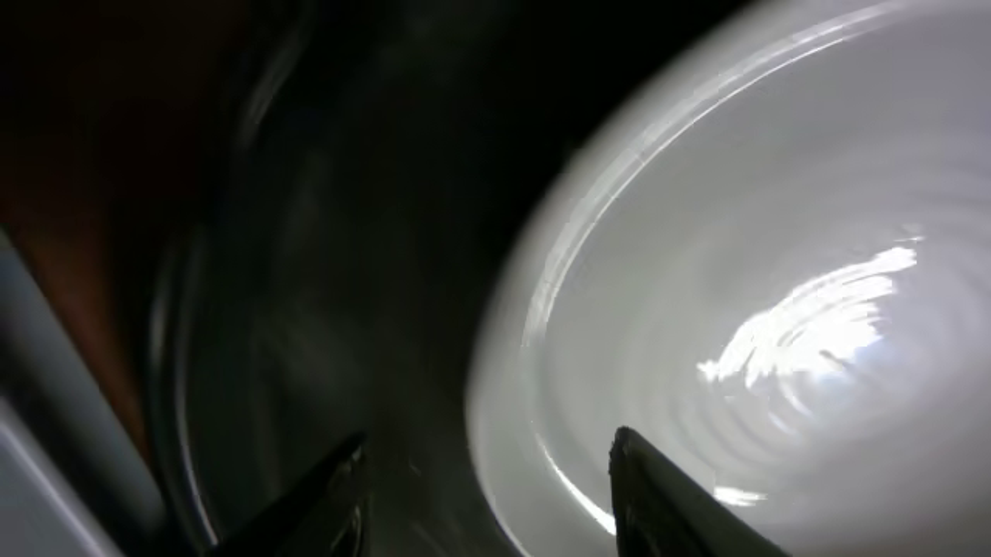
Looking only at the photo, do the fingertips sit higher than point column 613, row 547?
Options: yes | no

yes

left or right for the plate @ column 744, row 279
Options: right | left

right

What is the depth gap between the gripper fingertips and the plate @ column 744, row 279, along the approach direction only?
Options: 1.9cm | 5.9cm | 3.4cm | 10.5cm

3.4cm

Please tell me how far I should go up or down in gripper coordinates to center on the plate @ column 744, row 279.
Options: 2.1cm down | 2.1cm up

2.1cm up

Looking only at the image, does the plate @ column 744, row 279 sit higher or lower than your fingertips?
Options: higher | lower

higher

